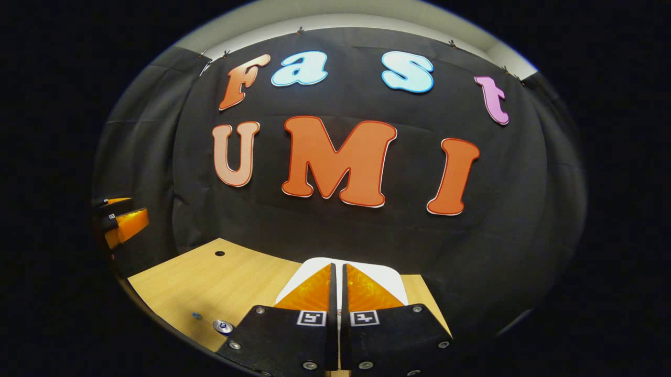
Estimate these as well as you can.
Checking point [371, 119] against point [284, 159], the one with less depth is point [371, 119].
Point [343, 175] sits 19.4 inches from the camera.
In this photo, of point [225, 147] and point [228, 280], the more distant one is point [225, 147].
Measured point to point, point [225, 147] and point [253, 88] are 11.5 inches apart.
The range from the camera to point [253, 88] is 18.3 inches.
